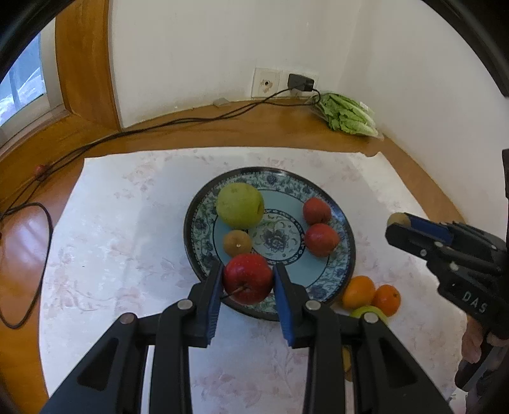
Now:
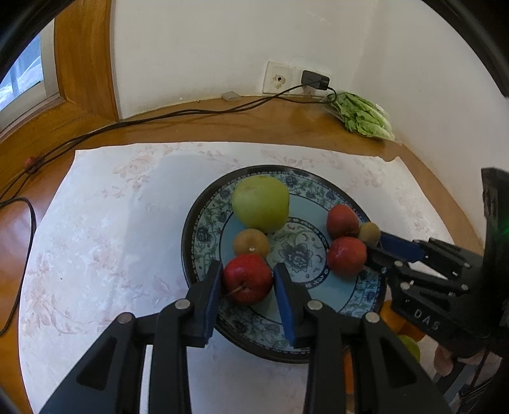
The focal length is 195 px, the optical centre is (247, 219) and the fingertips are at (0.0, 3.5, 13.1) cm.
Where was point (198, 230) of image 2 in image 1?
[196, 220]
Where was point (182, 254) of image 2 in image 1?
[184, 241]
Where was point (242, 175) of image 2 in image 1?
[230, 176]
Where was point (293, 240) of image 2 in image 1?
[272, 227]
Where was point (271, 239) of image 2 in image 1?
[253, 228]
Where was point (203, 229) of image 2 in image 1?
[200, 220]
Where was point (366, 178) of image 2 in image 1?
[344, 174]
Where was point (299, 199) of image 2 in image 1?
[278, 194]
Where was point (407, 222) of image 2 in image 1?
[384, 211]
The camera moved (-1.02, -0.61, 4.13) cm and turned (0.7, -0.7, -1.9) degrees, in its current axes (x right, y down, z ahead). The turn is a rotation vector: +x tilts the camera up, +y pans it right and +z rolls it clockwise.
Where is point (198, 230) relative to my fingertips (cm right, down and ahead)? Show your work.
Same point in image 1: (196, 220)
Lens distortion: small
Corrected for the turn = (196, 220) rotated by (-0.7, 0.7, 1.9) degrees = (198, 221)
Disparity in y = 221 - 230 = -9 px, too small to triangulate
Estimated depth ~ 14.0 cm
Right of the camera = (x - centre x) * depth / focal length = (198 - 247) * 14.0 / 195 = -3.5 cm
Down from the camera = (y - centre y) * depth / focal length = (230 - 219) * 14.0 / 195 = 0.8 cm
From the fingertips = (right, down, depth) - fingertips = (-3.5, 0.8, 14.0) - (0.0, 3.5, 13.1) = (-3.5, -2.7, 0.9) cm
Between the fingers? no
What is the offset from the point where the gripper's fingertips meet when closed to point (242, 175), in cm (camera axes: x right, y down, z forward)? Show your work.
Same point in image 1: (230, 176)
Lens distortion: small
Corrected for the turn = (230, 176) rotated by (-0.7, 0.7, 1.9) degrees = (234, 178)
Disparity in x = 234 - 242 = -8 px, too small to triangulate
Estimated depth ~ 17.7 cm
Right of the camera = (x - centre x) * depth / focal length = (242 - 247) * 17.7 / 195 = -0.5 cm
Down from the camera = (y - centre y) * depth / focal length = (175 - 219) * 17.7 / 195 = -4.0 cm
From the fingertips = (right, down, depth) - fingertips = (-0.5, -4.0, 17.7) - (0.0, 3.5, 13.1) = (-0.5, -7.5, 4.6) cm
Between the fingers? no
